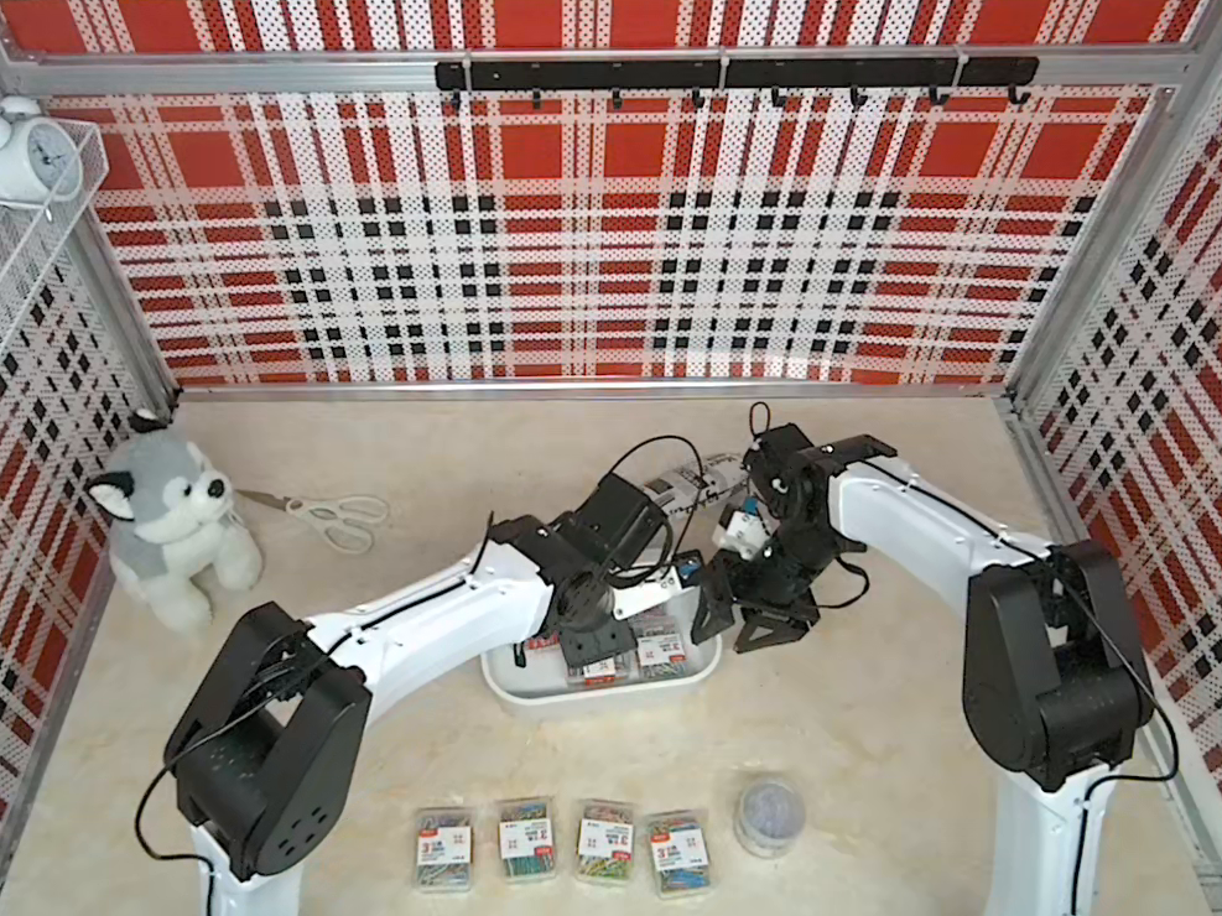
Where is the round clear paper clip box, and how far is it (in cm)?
(770, 810), 84.6 cm
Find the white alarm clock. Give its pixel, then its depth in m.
(20, 154), 0.810 m
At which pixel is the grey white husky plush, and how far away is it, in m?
(181, 542), 0.936 m
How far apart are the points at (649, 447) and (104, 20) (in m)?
0.684
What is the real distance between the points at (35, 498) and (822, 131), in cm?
95.1
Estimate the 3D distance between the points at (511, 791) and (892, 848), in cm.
36.6
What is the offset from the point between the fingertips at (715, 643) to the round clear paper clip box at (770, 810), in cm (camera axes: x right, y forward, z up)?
3.7, -8.6, -14.0
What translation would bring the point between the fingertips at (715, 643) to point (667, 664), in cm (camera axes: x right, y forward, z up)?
-4.7, 1.4, -2.4
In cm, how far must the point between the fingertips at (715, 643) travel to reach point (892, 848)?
25.0
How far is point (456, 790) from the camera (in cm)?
89.0
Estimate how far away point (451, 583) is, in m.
0.599
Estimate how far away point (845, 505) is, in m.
0.709
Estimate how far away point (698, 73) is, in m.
0.900
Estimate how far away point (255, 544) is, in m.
1.062
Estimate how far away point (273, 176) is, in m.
1.032
